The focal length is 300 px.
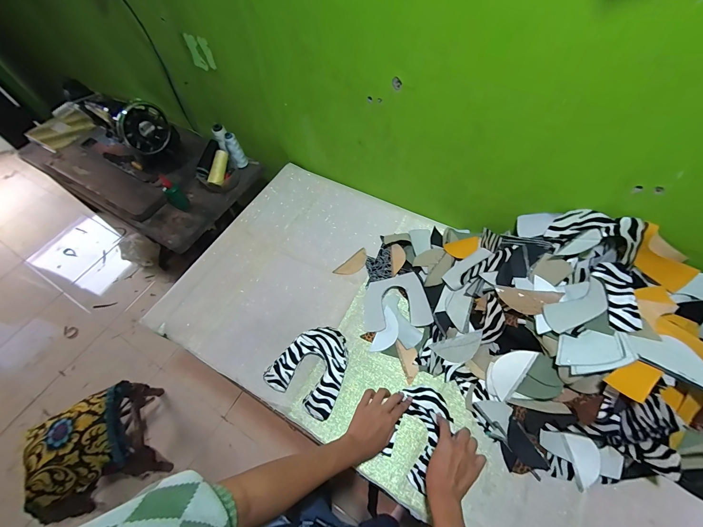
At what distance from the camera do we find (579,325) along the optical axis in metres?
0.53

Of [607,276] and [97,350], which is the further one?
[97,350]

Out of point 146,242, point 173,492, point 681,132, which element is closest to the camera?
point 173,492

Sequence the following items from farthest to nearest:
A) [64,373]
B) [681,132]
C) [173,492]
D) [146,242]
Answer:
[146,242], [64,373], [681,132], [173,492]

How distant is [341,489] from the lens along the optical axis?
1.16 metres

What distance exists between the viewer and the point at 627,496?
1.655ft

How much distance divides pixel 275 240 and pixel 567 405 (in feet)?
2.42

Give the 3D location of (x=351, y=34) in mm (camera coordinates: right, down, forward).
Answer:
(0, -420, 554)

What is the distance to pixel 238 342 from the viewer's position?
0.69m

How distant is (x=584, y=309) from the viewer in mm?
538

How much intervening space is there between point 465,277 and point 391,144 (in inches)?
13.66

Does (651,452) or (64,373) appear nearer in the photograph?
(651,452)

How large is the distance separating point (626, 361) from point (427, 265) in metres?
0.38

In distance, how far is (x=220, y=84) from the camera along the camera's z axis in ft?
2.89

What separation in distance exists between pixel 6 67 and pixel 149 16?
1.50m

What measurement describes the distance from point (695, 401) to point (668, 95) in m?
0.47

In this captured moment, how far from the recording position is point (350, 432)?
1.754 feet

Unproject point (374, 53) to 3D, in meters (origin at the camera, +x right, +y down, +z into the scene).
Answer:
(0.042, -0.386, 0.554)

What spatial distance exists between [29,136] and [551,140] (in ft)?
5.28

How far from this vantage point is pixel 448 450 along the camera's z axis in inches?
19.92

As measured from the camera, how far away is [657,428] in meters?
0.44

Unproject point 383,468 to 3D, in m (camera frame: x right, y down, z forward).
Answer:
(0.060, 0.378, 0.555)

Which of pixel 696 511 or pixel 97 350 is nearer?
pixel 696 511
